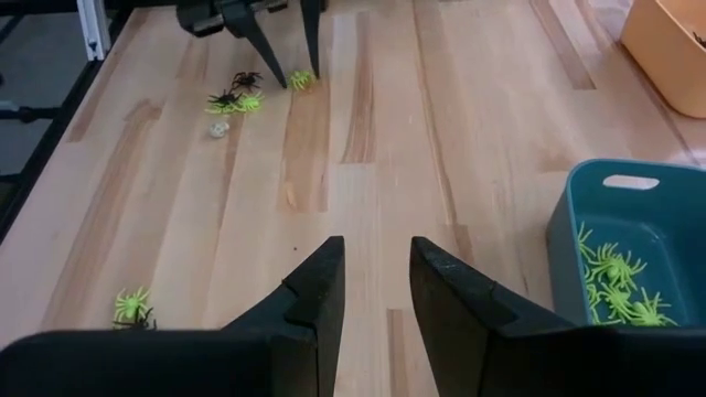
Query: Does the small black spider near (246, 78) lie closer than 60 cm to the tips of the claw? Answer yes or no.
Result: yes
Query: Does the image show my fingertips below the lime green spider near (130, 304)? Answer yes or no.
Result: No.
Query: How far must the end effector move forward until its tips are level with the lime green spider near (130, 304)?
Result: 11.8 cm in the pointing direction.
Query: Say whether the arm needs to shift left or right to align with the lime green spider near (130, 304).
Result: Left!
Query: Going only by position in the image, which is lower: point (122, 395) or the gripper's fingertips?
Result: Point (122, 395) is lower in the image.
